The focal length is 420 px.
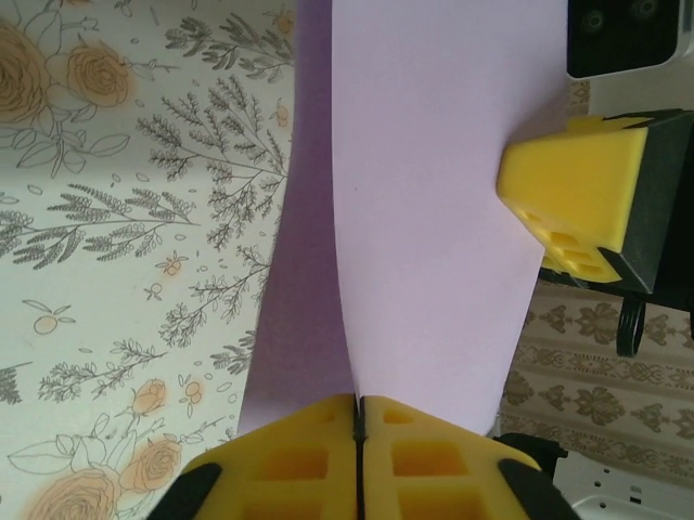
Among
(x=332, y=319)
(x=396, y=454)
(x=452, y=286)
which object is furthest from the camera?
(x=452, y=286)

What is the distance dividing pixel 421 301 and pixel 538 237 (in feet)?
0.170

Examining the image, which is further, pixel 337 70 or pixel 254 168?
pixel 254 168

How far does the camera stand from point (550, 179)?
0.116 metres

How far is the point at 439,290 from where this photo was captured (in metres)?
0.113

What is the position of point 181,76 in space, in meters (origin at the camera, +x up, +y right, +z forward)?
(0.101, -0.092, 0.229)

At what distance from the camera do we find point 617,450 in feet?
2.090

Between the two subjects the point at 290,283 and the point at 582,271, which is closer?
the point at 290,283

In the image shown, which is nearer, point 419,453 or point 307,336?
point 419,453

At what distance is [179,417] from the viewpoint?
238 mm

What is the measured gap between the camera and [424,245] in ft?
0.338

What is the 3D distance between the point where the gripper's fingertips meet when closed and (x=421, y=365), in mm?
29

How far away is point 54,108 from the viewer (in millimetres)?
181

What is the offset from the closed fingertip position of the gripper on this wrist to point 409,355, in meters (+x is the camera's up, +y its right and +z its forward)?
(0.009, 0.014, 0.017)

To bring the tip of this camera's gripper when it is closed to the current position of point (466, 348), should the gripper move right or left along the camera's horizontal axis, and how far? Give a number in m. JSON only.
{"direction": "right", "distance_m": 0.034}

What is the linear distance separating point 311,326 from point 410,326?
28 millimetres

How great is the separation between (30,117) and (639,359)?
73.7cm

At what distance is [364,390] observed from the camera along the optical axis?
0.324ft

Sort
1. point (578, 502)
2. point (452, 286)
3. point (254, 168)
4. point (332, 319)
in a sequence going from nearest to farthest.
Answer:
point (332, 319) < point (452, 286) < point (254, 168) < point (578, 502)

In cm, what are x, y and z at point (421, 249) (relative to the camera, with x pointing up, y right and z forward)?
(0.3, 1.7, 10.3)

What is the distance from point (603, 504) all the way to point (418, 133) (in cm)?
42.6

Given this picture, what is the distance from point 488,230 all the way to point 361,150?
0.171 ft

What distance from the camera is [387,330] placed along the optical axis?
101 millimetres

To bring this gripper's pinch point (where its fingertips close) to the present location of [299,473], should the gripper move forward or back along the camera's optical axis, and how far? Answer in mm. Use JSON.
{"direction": "back", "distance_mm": 23}

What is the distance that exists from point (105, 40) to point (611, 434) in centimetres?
78.1

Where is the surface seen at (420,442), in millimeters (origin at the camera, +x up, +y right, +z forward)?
(-30, 11, 69)

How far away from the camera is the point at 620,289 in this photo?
0.156 meters
